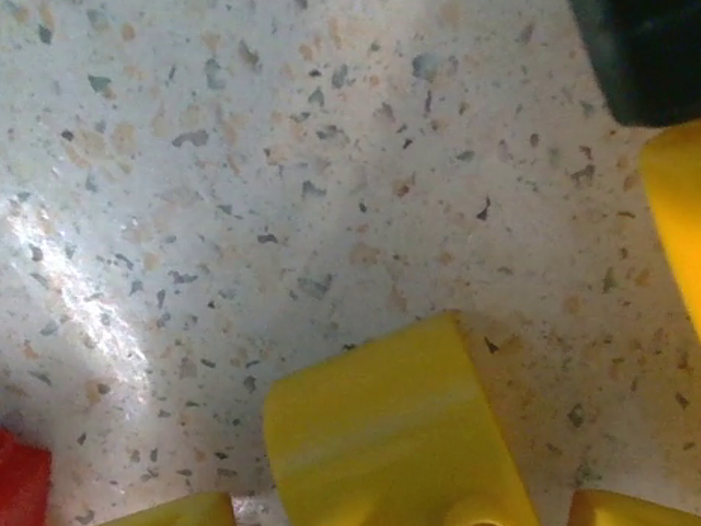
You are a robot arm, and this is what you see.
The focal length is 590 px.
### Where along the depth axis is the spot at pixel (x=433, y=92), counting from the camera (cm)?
8.3 centimetres

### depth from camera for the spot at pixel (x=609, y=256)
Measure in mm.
88 millimetres

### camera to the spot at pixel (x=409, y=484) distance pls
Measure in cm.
7.7 centimetres

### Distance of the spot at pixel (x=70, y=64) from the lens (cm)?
8.4 centimetres

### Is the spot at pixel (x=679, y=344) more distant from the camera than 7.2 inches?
no

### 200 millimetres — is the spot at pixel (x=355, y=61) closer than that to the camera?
yes

